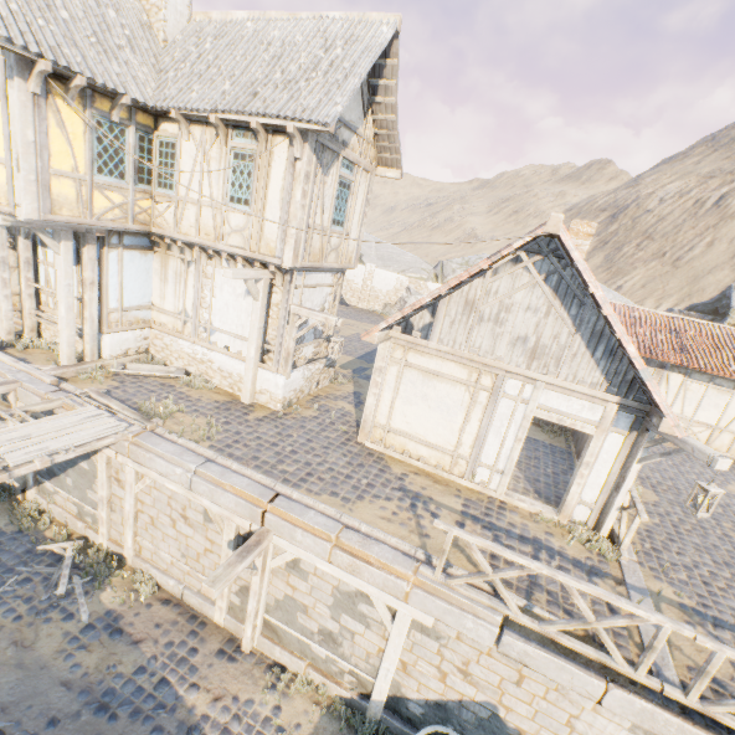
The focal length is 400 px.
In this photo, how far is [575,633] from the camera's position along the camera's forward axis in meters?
6.19

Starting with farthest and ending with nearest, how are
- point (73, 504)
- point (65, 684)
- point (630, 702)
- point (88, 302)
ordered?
point (88, 302), point (73, 504), point (65, 684), point (630, 702)

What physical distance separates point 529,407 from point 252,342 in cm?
705

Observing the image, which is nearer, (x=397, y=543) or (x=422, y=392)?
(x=397, y=543)

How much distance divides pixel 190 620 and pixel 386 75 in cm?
1387

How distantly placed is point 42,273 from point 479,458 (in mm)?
13497

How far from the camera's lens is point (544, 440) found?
43.2 feet

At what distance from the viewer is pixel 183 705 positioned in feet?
22.8

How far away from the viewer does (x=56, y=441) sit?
751cm

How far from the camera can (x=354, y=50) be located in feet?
30.0

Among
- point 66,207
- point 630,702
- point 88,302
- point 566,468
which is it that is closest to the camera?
point 630,702

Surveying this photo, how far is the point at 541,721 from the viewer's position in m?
6.11

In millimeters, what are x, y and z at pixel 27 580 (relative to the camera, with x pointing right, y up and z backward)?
(-7351, -4611, -8457)

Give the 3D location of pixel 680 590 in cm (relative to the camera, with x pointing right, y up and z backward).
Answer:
(596, -424, -764)

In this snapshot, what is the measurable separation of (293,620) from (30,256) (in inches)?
480

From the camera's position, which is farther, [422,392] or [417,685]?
[422,392]

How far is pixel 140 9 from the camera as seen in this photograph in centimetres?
1067

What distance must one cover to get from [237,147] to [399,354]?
6248mm

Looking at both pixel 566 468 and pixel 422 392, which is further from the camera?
pixel 566 468

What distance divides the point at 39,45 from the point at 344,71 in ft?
19.3

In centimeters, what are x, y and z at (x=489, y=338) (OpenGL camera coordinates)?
(261, 62, -855)

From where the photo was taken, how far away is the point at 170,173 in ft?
34.0

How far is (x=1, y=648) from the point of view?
717 cm
